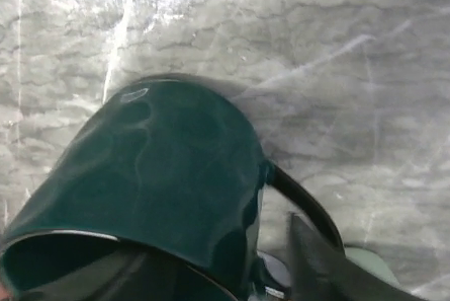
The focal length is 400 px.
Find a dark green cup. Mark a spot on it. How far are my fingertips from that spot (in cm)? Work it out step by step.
Where the fingertips would meet: at (230, 224), depth ≈ 14.9 cm
Dark green cup: at (167, 171), depth ≈ 12.6 cm
Forward = object depth − fingertip depth = 12.6 − 14.9 = -2.3 cm
Right of the fingertips ≈ -1.9 cm
Down from the fingertips ≈ -2.0 cm
Total distance = √(forward² + right² + down²) = √((-2.3)² + (-1.9)² + (-2.0)²) = 3.6 cm
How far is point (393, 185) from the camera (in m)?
0.20
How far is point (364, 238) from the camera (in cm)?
22.8
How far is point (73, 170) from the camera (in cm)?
12.7
